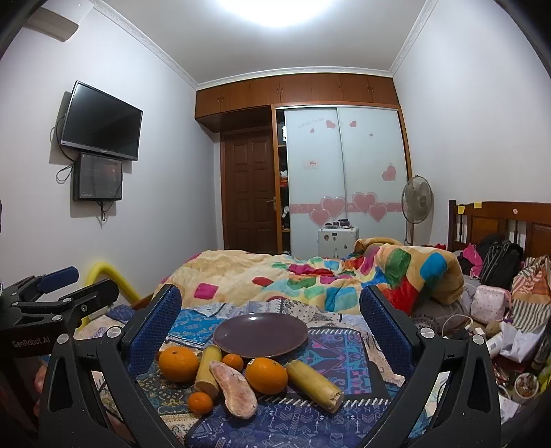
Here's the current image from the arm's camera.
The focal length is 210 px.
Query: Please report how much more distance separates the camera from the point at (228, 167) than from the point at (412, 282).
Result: 2.44 metres
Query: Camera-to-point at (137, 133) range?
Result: 1.34 metres
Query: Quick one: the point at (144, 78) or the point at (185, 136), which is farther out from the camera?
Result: The point at (185, 136)
